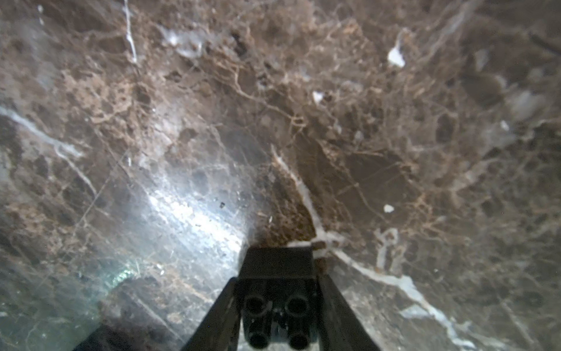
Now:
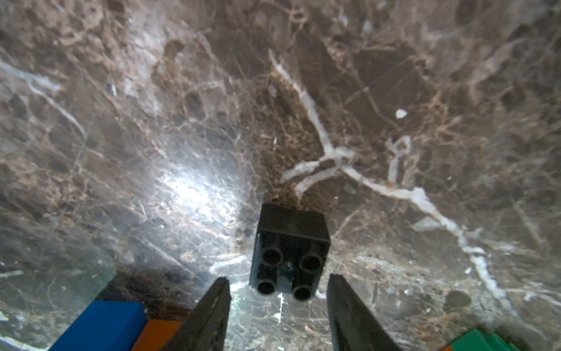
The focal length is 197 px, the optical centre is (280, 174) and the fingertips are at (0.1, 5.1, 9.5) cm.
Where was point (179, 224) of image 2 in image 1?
[170, 285]
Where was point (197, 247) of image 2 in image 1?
[185, 310]
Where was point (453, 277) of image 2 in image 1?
out of view
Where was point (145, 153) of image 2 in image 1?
[148, 217]
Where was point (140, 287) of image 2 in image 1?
[121, 343]
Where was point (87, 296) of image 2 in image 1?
[66, 346]
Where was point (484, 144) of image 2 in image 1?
[468, 243]
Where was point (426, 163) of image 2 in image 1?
[412, 254]
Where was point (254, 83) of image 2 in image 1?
[256, 169]
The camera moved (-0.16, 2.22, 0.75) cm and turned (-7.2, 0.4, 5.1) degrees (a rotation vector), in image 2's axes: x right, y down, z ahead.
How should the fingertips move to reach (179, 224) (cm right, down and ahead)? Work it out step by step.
Match in image 1: (170, 285)
Lens distortion: small
Corrected for the turn = (170, 285) rotated by (7.2, -0.4, -5.1) degrees = (184, 263)
Parallax in y = 263 − 224 = 39 px
Pixels from centre = 263 − 174 = 89 px
Depth = (focal length × move down − pixels from centre × move ahead) / parallax = (197 × 2.22 − 89 × 0.75) / 39 = (437.34 − 66.75) / 39 = 370.59 / 39 = 9.5 cm
Right of the camera ≈ -4.9 cm
Down from the camera ≈ 2.2 cm
Offset = (right, down, depth) − fingertips = (-4.9, 2.2, 9.5) − (0.1, 5.1, 9.5) = (-5.0, -2.9, 0.0) cm
Would the fingertips close on that exact spot? no
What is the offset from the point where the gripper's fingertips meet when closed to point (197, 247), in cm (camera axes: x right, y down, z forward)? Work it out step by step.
Match in image 1: (185, 310)
Lens distortion: small, but non-square pixels can throw off triangulation
Depth ≈ 10.9 cm
Right of the camera ≈ -4.6 cm
Down from the camera ≈ 3.8 cm
Offset = (right, down, depth) − fingertips = (-4.6, 3.8, 10.9) − (0.1, 5.1, 9.5) = (-4.7, -1.3, 1.4) cm
Would the fingertips close on that exact spot? no
